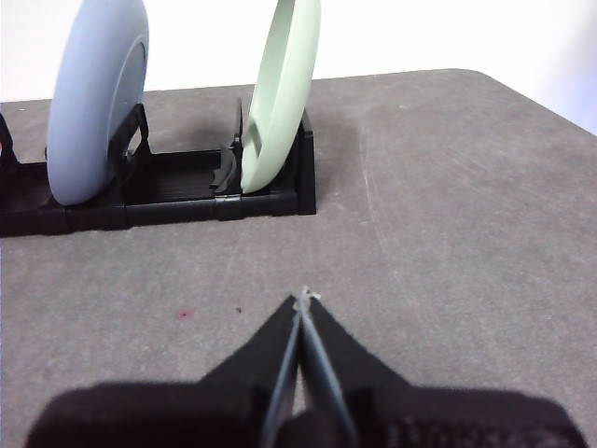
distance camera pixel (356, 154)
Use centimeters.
Roughly 48.0 cm.
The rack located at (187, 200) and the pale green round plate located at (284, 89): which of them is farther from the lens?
The rack, I'd say.
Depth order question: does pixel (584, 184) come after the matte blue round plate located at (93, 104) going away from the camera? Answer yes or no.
Yes.
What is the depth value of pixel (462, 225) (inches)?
That's 14.2 in.
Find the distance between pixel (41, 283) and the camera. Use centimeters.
Around 31.6 cm.
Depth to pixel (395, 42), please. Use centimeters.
70.3 cm, roughly.
